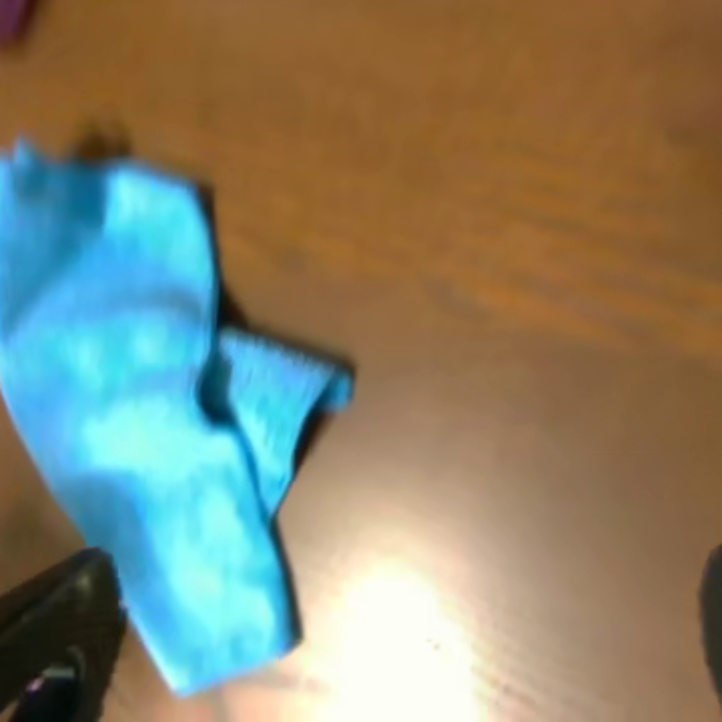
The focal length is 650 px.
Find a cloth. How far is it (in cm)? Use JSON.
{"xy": [159, 402], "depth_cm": 32.1}
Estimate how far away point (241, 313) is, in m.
0.342
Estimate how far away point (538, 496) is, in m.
0.279
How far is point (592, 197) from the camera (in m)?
0.281
